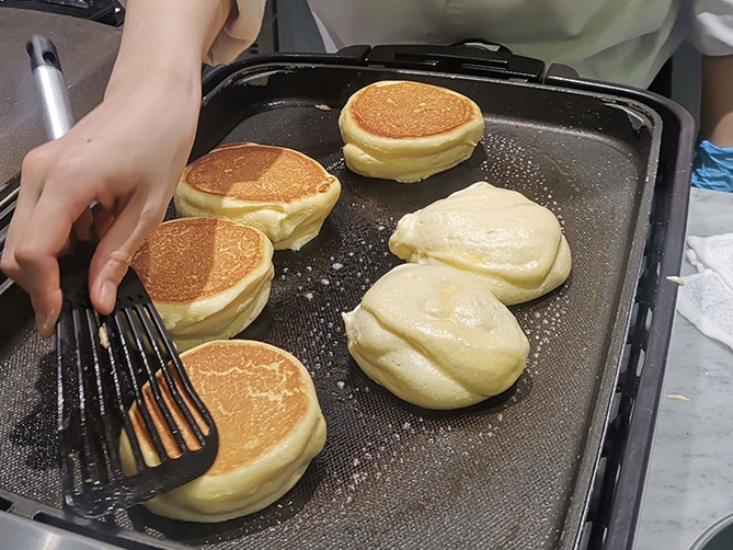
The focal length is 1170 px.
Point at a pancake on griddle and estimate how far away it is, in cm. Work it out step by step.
Location: (244, 430)
Endpoints: (183, 518), (290, 354)
Size in pixels = sqrt((290 - 183)^2 + (518 - 354)^2) = 196 px
Real size ≈ 9.4 cm
Depth = focal length * real size / size in pixels = 1170 * 9.4 / 196 = 56.1 cm
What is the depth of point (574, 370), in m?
0.622
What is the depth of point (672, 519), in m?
0.546
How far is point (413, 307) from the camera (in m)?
0.618
